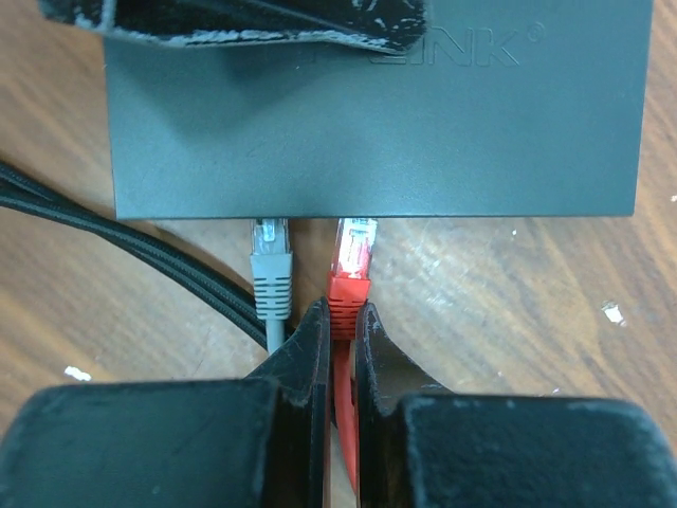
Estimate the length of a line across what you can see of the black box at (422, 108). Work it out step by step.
True size ~ 15.8 cm
Opposite edges: (108, 110), (643, 107)
Size in the image = sqrt((643 - 108)**2 + (110 - 107)**2) = 535 px
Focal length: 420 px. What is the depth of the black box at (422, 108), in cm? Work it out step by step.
Depth = focal length * true size / size in the image = 420 * 15.8 / 535 = 12.4 cm
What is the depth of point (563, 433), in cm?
3.2
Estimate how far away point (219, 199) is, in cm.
12.1
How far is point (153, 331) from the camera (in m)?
0.149
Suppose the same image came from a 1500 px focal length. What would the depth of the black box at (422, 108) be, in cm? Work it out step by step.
Depth = focal length * true size / size in the image = 1500 * 15.8 / 535 = 44.3 cm
